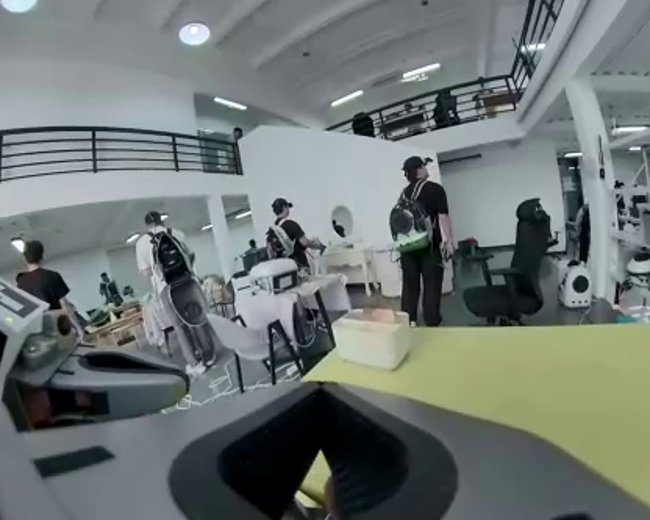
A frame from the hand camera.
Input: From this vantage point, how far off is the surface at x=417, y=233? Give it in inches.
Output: It's roughly 75.3 in from the lens.
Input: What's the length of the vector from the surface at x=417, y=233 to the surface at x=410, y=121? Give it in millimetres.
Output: roughly 4220 mm
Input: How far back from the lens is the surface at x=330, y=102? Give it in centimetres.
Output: Depth: 764.5 cm.
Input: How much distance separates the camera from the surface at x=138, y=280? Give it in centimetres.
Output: The camera is 704.5 cm from the surface at x=138, y=280.
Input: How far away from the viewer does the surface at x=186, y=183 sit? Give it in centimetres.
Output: The depth is 407.2 cm.
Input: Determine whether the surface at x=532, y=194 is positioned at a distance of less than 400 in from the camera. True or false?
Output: True
